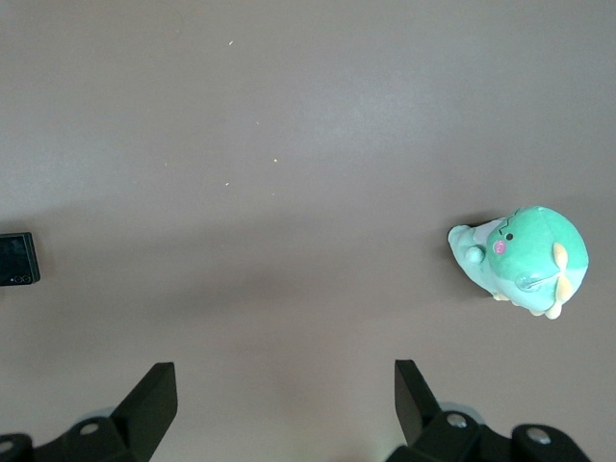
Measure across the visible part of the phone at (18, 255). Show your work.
Actual size ≈ 8.6 cm
Edges: (17, 233), (20, 285)
Apparent size = √((20 - 17)² + (285 - 233)²) = 52 px
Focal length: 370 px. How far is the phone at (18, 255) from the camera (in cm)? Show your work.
Distance = focal length · actual size / apparent size = 370 · 8.6 / 52 = 61.2 cm
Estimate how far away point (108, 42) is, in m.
0.534
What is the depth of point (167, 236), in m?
0.591
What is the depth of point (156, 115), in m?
0.553
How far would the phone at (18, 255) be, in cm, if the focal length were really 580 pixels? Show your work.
Distance = focal length · actual size / apparent size = 580 · 8.6 / 52 = 95.9 cm
